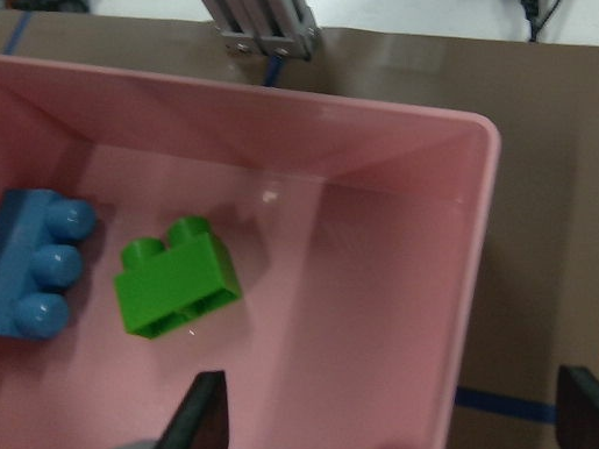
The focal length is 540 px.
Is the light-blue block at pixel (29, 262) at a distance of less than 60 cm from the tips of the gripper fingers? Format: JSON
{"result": true}
